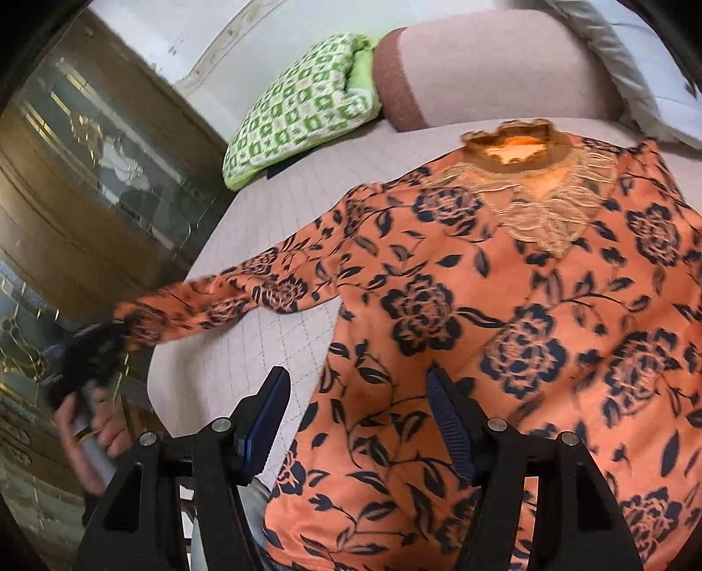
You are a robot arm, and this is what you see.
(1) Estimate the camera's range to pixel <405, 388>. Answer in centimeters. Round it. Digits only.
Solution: 20
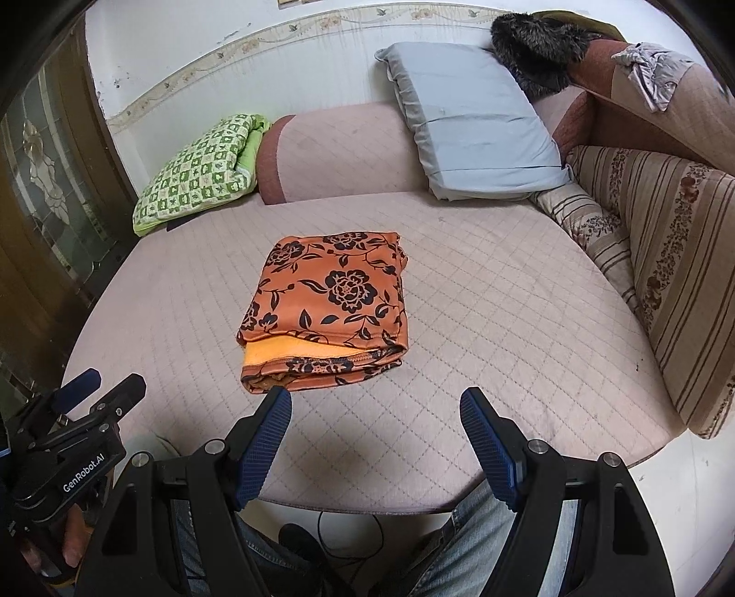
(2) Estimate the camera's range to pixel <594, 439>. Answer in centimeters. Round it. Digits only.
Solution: 24
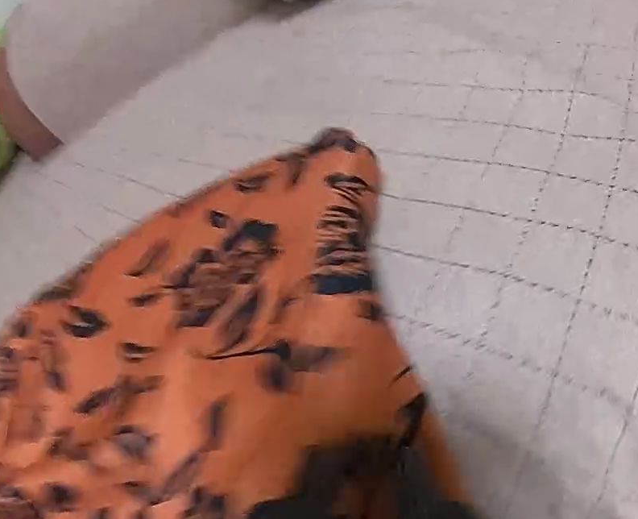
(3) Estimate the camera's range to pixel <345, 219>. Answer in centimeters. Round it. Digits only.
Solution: 22
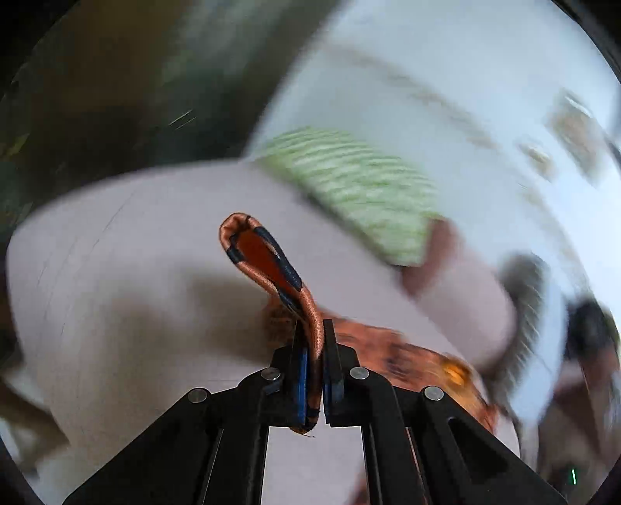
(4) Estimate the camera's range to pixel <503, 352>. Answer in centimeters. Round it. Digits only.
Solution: 54
